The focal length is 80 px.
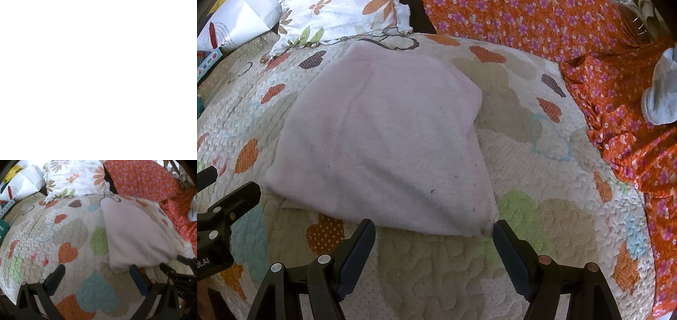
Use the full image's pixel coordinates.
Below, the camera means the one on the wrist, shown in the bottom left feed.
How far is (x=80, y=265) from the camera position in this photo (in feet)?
0.530

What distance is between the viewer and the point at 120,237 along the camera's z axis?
154mm

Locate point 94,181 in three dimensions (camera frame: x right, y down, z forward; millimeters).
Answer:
(-18, -349, 330)

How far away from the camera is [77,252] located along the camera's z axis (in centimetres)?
18.1

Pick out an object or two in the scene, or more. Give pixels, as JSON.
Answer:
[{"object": "paper bag", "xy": [23, 183]}]

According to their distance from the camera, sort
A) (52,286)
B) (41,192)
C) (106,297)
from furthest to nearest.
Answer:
1. (41,192)
2. (106,297)
3. (52,286)

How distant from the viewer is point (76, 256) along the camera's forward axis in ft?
0.575

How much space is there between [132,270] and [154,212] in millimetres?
431

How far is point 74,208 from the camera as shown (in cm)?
30.7

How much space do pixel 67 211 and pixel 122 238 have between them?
0.269 metres

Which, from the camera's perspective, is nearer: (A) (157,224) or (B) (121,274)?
(B) (121,274)

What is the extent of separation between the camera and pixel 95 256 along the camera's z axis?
0.176 meters

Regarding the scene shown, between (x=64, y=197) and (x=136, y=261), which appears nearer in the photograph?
(x=136, y=261)

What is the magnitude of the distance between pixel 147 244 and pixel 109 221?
4.28 inches

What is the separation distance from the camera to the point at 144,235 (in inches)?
6.26

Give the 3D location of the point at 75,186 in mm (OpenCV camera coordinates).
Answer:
(-127, -321, 333)

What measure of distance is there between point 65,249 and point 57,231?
0.281 ft

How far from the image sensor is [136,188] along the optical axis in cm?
41.0
